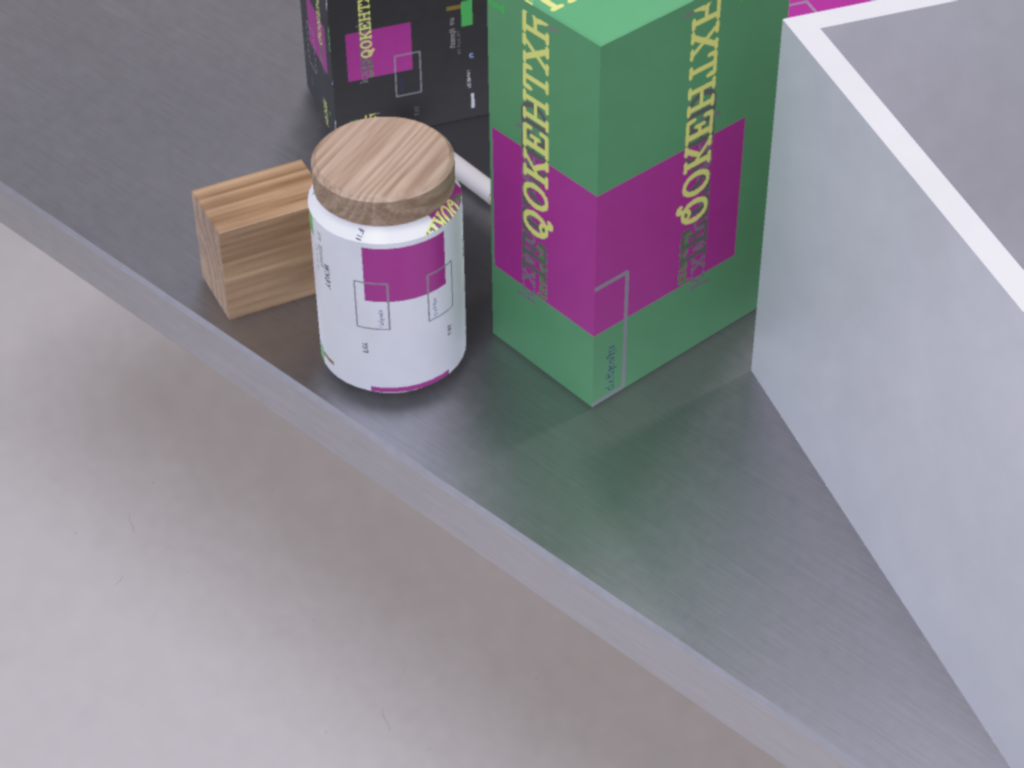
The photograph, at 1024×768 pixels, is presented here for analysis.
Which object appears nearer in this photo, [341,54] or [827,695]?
[827,695]

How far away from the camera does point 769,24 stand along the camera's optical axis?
815 mm

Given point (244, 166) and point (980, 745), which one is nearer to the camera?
point (980, 745)

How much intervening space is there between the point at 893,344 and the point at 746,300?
166 mm

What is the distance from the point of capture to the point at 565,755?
4.996ft

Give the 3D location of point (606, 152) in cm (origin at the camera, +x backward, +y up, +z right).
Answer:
(-78.7, 8.6, 3.5)

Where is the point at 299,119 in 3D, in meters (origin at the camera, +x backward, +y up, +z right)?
(-1.024, 0.127, -0.102)

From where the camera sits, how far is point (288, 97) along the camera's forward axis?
1038mm

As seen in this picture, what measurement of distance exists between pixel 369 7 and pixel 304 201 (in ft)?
0.39

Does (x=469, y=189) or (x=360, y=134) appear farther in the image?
(x=469, y=189)

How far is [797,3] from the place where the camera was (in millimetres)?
1018

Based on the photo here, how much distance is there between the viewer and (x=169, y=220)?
0.97 m

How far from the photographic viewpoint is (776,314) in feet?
2.77

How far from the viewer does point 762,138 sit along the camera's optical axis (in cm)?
85.1

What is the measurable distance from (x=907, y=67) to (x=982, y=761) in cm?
25.6

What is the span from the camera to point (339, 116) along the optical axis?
1.00 m

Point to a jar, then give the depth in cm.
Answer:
[388, 254], 82.1 cm

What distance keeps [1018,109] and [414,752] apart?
0.83 metres
